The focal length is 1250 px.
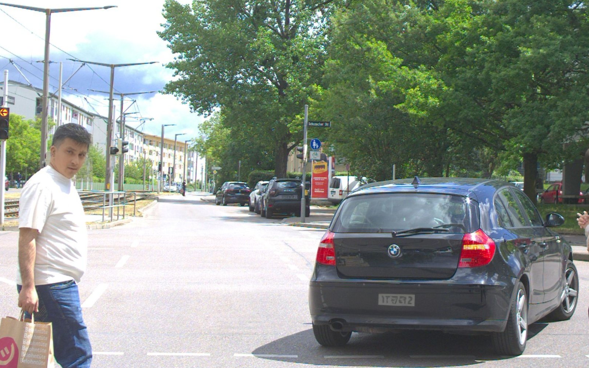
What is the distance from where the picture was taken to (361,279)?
9565 millimetres

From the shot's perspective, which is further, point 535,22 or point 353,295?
point 535,22

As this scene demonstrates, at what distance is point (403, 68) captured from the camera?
43494 millimetres

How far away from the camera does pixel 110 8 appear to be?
6146cm

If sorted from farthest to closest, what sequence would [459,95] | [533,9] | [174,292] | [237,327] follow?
[459,95], [533,9], [174,292], [237,327]

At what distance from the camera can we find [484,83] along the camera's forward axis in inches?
1657

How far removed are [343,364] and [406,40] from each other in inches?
1504

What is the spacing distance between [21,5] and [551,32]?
33530 mm

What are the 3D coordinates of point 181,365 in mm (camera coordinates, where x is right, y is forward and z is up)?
(-858, 9539, -1371)

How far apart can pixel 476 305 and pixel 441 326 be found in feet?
0.99

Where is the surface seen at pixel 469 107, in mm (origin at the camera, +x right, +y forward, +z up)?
(5844, 41911, 2540)

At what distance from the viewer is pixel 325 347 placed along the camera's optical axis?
10235mm

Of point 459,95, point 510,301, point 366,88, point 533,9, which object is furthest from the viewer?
point 366,88

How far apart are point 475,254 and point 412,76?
3426 cm

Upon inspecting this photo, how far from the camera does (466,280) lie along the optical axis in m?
9.59

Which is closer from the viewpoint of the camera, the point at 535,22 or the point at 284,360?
the point at 284,360

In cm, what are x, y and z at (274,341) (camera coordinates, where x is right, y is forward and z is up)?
(-18, 1098, -137)

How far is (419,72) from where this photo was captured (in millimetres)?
43650

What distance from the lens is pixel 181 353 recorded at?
33.5 feet

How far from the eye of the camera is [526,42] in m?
40.7

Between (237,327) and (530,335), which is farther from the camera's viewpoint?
(237,327)

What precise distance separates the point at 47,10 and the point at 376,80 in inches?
791

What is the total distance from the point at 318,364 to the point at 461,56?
115ft
